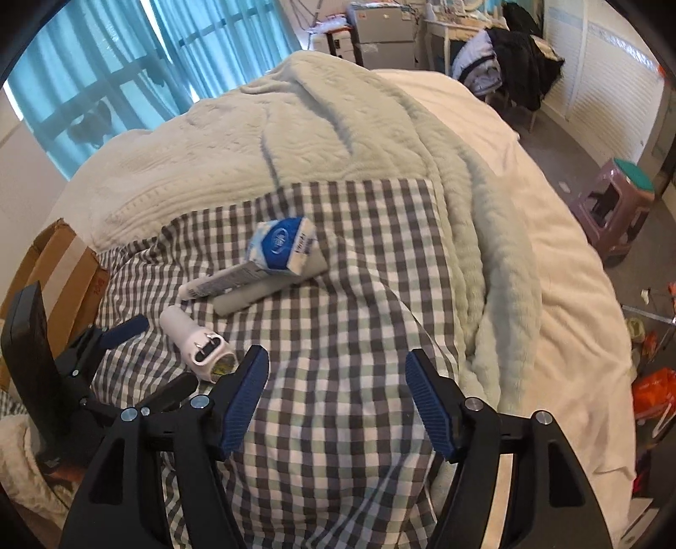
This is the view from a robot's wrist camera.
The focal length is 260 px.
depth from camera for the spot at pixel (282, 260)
Around 0.223 meters.
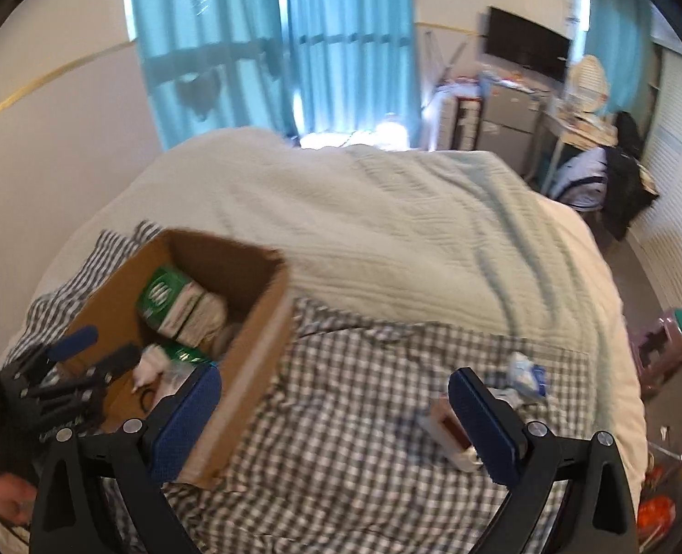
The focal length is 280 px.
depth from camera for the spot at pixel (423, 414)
Around 0.334 meters.
